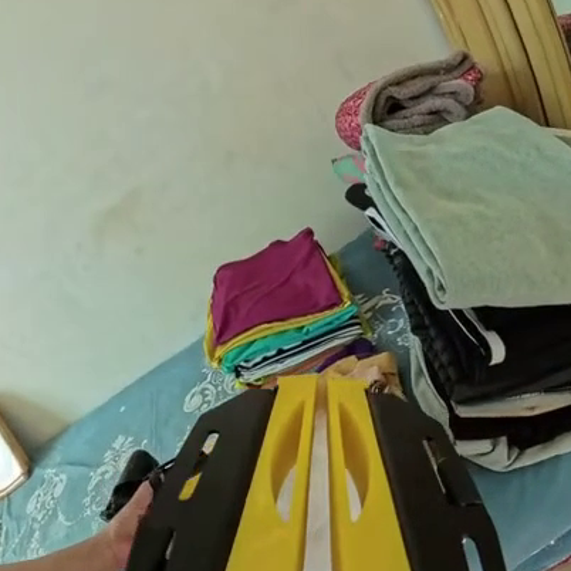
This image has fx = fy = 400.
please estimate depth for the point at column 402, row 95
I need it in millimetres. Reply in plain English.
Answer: The point at column 402, row 95 appears at a camera distance of 1036 mm.
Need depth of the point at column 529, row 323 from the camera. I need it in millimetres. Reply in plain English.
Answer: From the viewpoint of this photo, the point at column 529, row 323 is 514 mm away.
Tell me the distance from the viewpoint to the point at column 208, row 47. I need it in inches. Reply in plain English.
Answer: From the viewpoint of this photo, the point at column 208, row 47 is 56.9 in away.
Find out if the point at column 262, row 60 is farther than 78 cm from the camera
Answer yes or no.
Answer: Yes.
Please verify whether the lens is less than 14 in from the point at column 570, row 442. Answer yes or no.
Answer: No.
